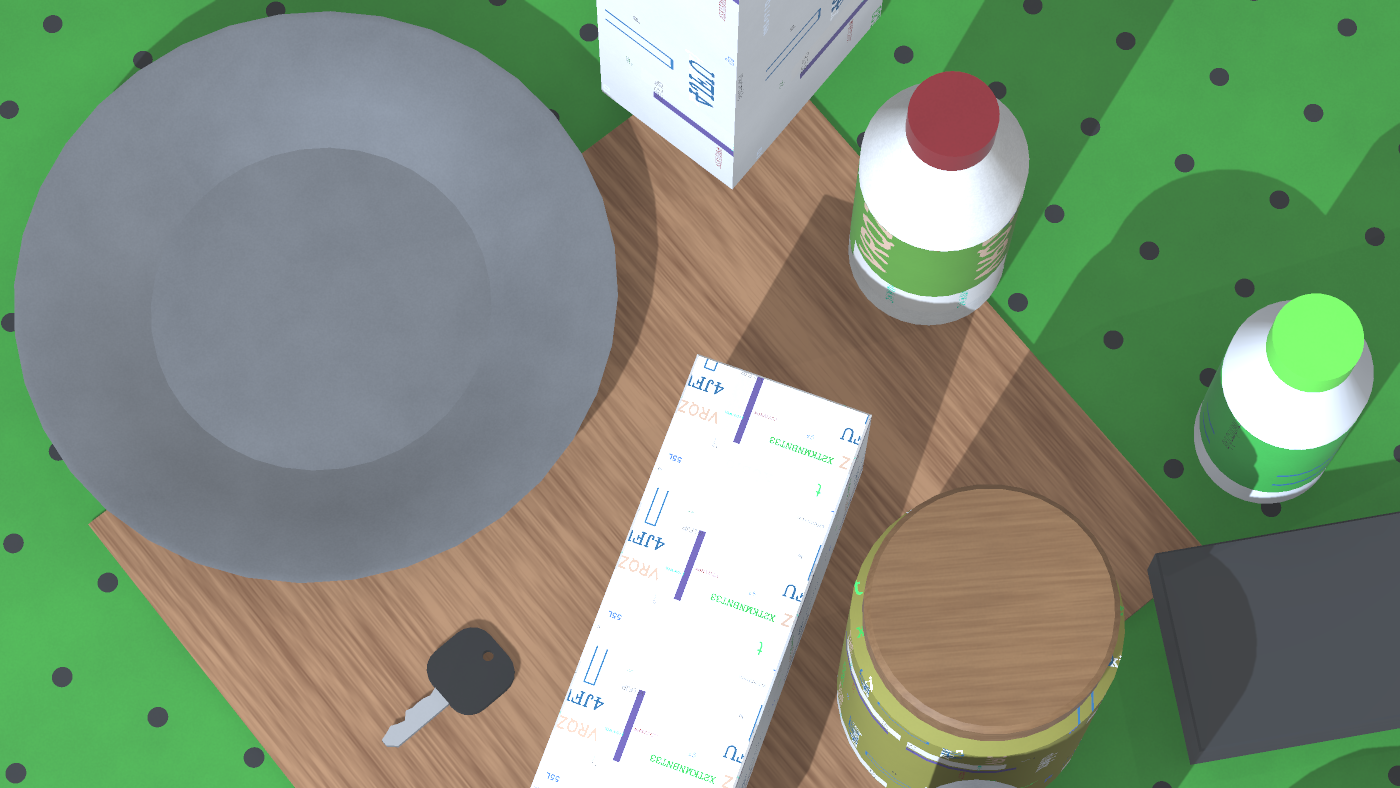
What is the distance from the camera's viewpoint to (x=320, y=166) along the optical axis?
1.276 metres

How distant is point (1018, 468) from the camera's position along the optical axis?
1.248 meters

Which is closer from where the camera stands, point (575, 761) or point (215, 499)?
point (575, 761)

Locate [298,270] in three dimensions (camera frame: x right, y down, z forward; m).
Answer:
(-0.144, -0.044, 1.264)

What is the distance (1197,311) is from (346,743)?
34.1 cm

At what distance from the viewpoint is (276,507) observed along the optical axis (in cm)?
123.2

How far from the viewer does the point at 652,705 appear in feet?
3.774

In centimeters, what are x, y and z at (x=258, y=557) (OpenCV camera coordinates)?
(-15.3, 5.7, 121.6)

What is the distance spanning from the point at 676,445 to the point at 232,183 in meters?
0.211

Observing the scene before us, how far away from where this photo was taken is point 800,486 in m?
1.172

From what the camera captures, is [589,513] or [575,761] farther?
[589,513]

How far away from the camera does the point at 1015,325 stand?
1266 mm

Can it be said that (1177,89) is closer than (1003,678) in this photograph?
No

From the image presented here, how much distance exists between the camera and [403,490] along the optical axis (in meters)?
1.234

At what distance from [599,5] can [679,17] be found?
55 millimetres

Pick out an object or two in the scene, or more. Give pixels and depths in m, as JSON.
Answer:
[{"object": "plate", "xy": [315, 297], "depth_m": 1.261}, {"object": "jar", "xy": [978, 641], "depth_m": 1.097}]

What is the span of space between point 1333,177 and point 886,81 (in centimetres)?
16.7

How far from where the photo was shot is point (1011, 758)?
1113 millimetres
